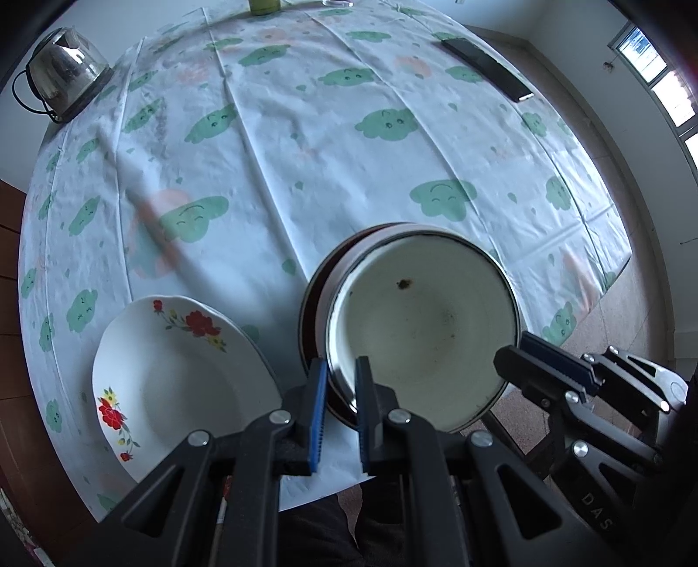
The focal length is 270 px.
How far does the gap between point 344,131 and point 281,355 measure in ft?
0.696

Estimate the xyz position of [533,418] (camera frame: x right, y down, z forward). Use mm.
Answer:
(871, 544, 891)

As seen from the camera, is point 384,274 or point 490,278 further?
point 384,274

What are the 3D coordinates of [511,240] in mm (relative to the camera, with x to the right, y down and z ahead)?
(166, -57, 218)

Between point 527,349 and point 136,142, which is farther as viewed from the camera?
point 136,142

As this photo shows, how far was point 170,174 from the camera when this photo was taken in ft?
0.693

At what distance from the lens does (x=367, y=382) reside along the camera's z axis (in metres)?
0.098

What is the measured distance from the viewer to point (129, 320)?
15.5cm

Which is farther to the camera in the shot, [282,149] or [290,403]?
[282,149]

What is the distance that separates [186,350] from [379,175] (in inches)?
8.51

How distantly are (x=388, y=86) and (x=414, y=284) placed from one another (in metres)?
0.248

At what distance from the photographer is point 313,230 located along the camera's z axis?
0.209 m

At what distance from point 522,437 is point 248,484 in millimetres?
1315

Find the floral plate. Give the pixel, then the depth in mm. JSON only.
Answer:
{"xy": [175, 371], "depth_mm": 183}

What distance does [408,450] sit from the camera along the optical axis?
0.064 meters

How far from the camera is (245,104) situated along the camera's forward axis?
22.4 cm

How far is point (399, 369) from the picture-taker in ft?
0.536

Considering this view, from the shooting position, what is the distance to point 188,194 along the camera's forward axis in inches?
8.23

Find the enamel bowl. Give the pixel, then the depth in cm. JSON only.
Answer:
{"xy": [421, 329], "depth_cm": 16.5}
